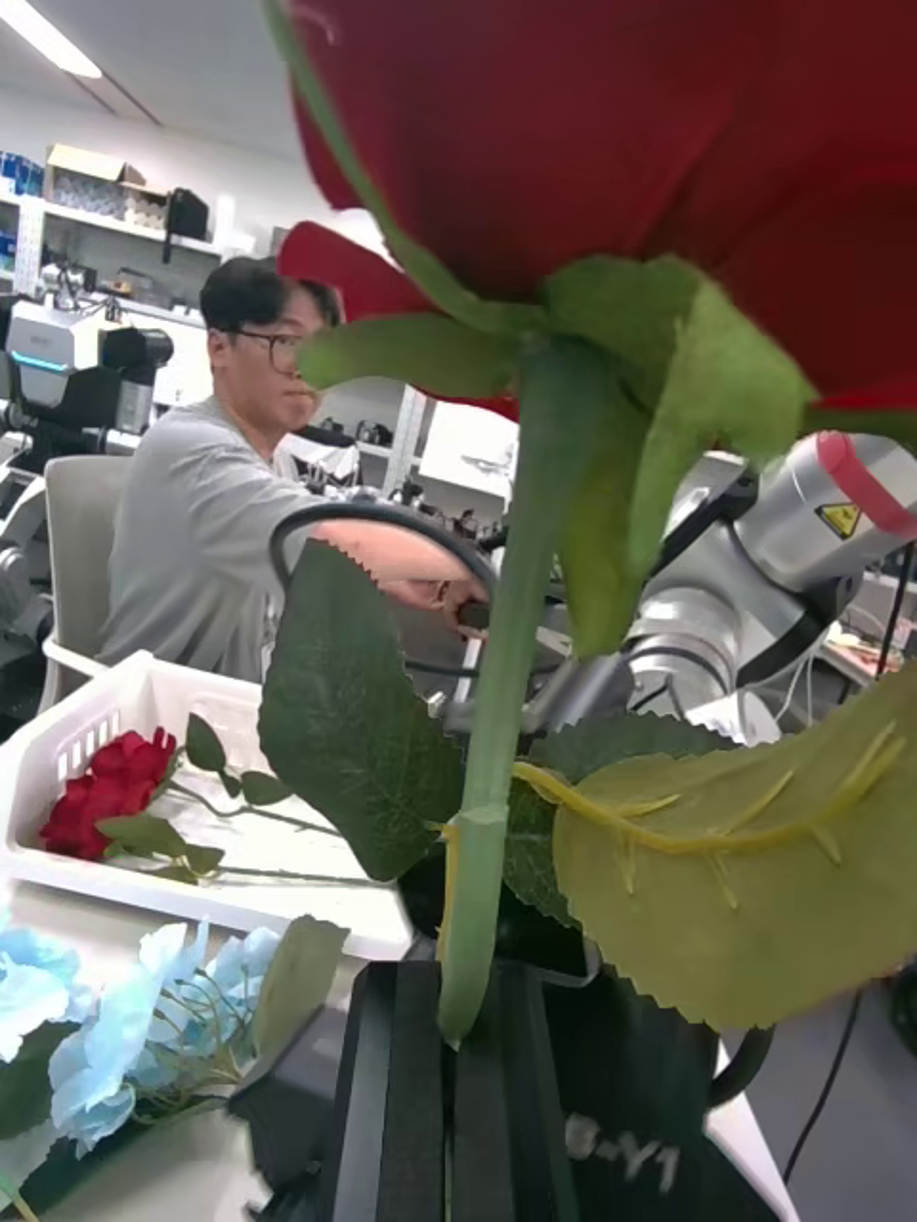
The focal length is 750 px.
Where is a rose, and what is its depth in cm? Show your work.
Location: (128, 774)
Edges: (56, 852), (163, 732)
Span in pixels = √((163 - 56)² + (852 - 732)²) = 161 px
Physical span ≈ 14.4 cm
Depth = focal length · physical span / span in pixels = 750 · 14.4 / 161 = 67.1 cm
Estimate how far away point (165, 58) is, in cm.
399.9
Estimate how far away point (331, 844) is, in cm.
74.9
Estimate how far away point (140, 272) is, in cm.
483.7
